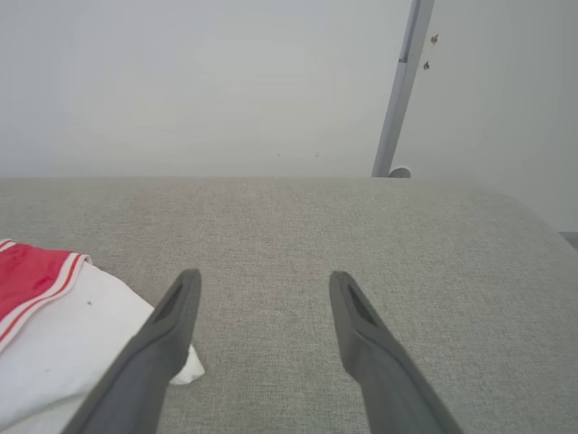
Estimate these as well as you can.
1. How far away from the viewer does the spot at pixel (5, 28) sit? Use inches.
15.6 in
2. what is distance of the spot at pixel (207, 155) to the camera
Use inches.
21.2 in
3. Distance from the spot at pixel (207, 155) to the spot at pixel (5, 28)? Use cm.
32.1 cm
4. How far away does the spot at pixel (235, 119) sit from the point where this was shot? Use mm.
512 mm
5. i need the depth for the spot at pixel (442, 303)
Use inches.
10.2 in
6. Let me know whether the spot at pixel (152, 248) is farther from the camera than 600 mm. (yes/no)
no
